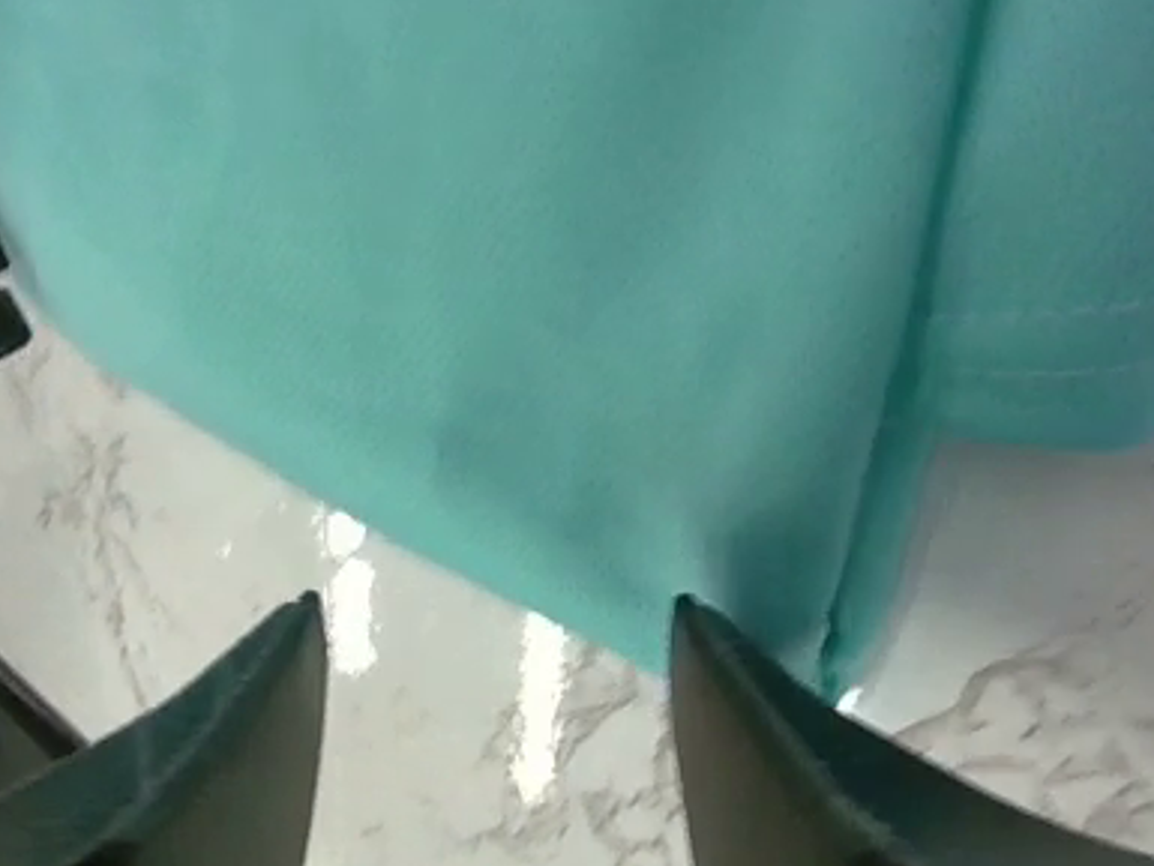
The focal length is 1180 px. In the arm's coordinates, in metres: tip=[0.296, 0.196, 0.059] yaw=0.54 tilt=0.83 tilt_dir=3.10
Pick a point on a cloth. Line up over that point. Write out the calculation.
Cloth: at (585, 151)
Going straight down, the gripper lands at: (630, 550)
Error right in the picture ≈ -0.007 m
Error up in the picture ≈ 0.056 m
Picture right, in the arm's axes = (cos(yaw), sin(yaw)) = (cos(0.54), sin(0.54)) = (0.858, 0.514)
Picture up, in the arm's axes = (-sin(yaw), cos(yaw)) = (-0.514, 0.858)
Move = error right × picture right + error up × picture up = -0.007 × (0.858, 0.514) + 0.056 × (-0.514, 0.858) = (-0.035, 0.044) m
New position = tip + move = (0.296, 0.196) + (-0.035, 0.044) = (0.261, 0.240) m
Length of the move = √((-0.035)² + 0.044²) = 0.056 m
Lined up before the move (within 0.02 m)? 0.056 ≥ 0.02, so no
